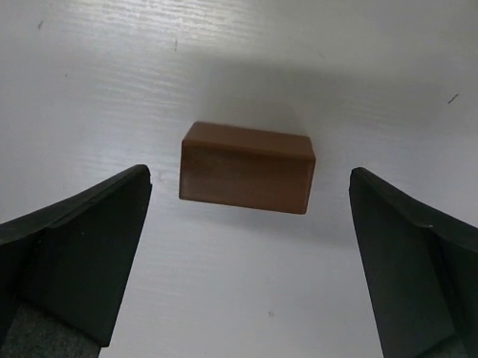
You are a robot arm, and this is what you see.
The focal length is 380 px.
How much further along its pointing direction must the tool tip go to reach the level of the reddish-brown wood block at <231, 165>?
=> 1.2 centimetres
